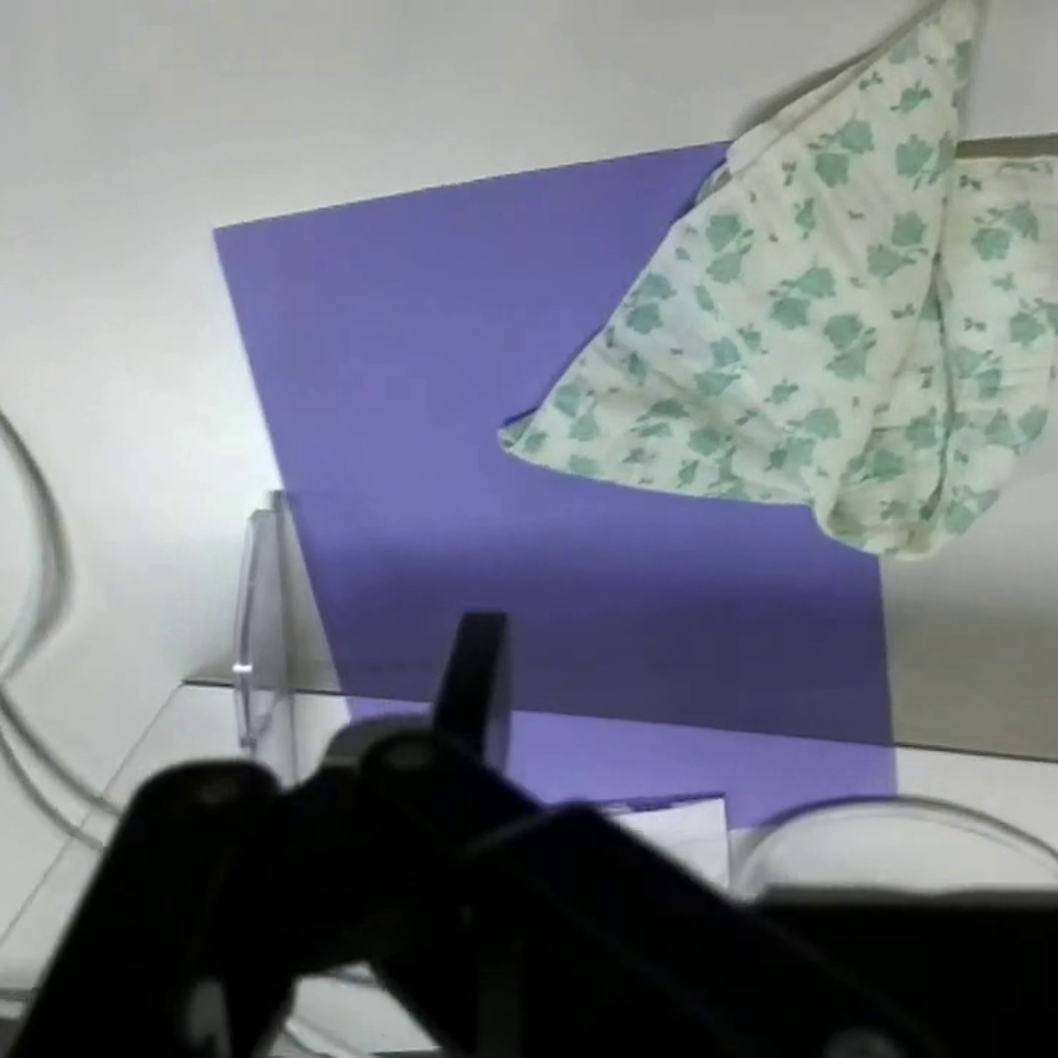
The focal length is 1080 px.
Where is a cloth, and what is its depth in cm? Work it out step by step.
Location: (854, 340)
Edges: (701, 193), (1023, 452)
Span in the image = sqrt((1023 - 701)^2 + (452 - 193)^2) = 413 px
Real span ≈ 15.6 cm
Depth = focal length * real span / span in the image = 1080 * 15.6 / 413 = 40.8 cm
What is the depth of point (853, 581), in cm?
49.1
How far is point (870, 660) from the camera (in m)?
0.506
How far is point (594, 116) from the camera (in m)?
0.421
